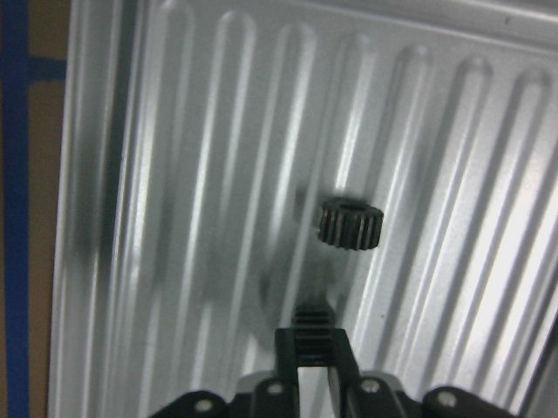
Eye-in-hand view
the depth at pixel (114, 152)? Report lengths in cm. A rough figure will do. 15 centimeters.
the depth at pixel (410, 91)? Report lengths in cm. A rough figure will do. 14 centimeters.
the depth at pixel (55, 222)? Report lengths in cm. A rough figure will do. 16 centimeters.
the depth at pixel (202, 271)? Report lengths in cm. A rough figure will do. 16 centimeters.
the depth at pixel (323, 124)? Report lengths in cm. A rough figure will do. 14 centimeters.
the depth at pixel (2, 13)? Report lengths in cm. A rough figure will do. 14 centimeters.
